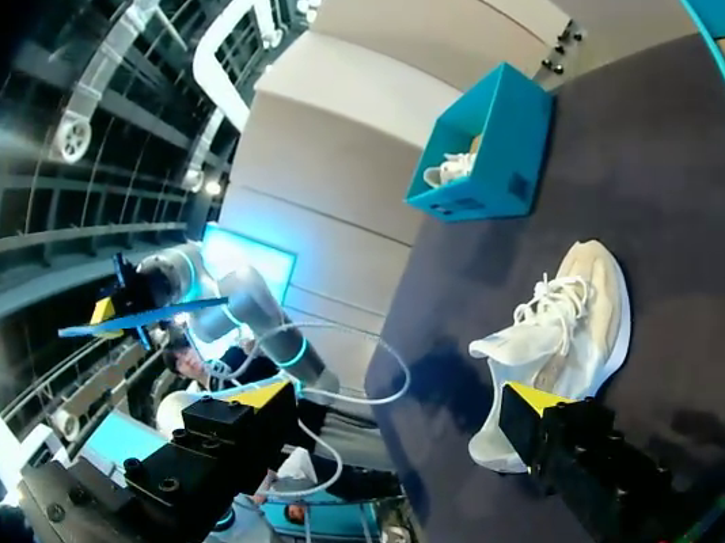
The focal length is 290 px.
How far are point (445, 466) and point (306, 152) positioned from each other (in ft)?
5.950

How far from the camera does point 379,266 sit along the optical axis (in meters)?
2.117

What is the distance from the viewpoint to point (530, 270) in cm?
40.8

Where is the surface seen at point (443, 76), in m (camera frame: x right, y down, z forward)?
(0.563, -1.509, 1.763)

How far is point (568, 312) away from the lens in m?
0.223

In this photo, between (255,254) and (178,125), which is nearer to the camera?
(255,254)

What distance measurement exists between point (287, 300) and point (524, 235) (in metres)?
1.742

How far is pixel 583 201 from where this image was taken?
12.81 inches

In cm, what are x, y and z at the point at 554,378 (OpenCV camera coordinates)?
(17.1, 9.6, 20.2)

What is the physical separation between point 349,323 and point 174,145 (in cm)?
582.2

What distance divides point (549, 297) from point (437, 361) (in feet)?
1.269

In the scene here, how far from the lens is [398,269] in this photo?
214.7 cm

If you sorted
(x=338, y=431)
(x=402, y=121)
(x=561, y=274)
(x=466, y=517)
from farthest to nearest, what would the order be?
(x=402, y=121)
(x=338, y=431)
(x=466, y=517)
(x=561, y=274)

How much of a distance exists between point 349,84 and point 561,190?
5.538ft

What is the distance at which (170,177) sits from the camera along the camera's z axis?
196.33 inches

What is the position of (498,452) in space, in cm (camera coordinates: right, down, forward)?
(13.0, 18.1, 21.9)

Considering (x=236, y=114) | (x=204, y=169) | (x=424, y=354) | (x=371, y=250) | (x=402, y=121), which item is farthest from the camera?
(x=204, y=169)

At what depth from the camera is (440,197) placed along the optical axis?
590mm

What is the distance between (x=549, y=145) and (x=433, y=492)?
713 millimetres

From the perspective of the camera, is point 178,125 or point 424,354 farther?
point 178,125

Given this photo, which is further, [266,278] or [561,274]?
[266,278]

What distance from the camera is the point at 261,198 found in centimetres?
192.8

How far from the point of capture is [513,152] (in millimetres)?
428
